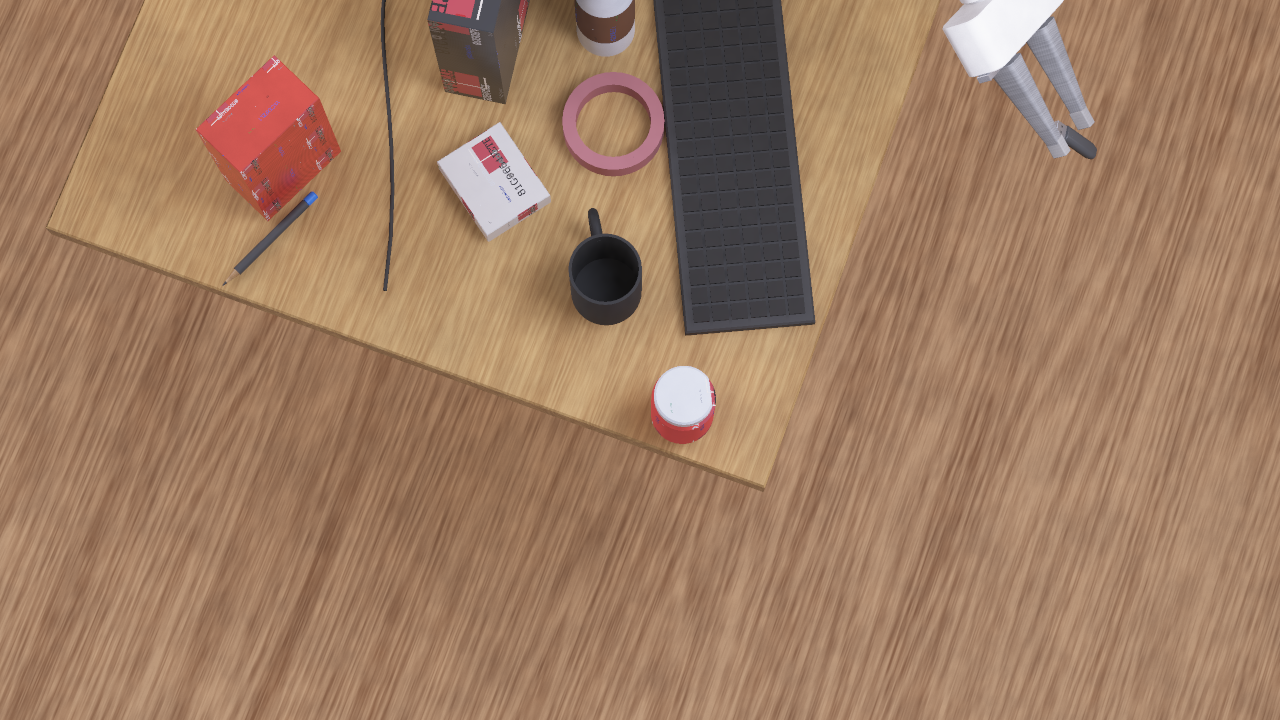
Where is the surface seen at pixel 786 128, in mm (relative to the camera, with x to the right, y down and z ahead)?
(148, -234, 2440)

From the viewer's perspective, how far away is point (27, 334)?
314.3 centimetres

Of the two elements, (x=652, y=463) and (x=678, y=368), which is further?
(x=652, y=463)

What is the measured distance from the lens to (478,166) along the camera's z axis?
7.932 ft

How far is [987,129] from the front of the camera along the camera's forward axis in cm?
320.2

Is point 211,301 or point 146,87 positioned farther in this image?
point 211,301

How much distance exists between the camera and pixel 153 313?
314.9 centimetres

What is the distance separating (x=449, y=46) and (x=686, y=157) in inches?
10.86

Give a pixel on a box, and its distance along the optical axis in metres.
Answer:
(494, 181), 2.415 metres

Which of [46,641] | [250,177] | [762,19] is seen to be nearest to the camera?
[250,177]

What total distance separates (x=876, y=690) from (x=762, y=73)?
3.094 ft

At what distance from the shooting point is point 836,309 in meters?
3.151

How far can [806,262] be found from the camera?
241.1 centimetres

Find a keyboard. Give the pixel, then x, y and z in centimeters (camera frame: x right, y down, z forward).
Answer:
[733,165], at (9.4, -19.6, 243.2)

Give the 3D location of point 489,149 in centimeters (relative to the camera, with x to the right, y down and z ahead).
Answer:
(-15.1, -21.1, 242.2)

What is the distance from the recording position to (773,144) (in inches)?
95.80

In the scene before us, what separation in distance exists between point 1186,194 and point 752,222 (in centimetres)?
98.3

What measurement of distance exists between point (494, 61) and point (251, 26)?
301 mm

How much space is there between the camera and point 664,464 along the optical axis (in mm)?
3109
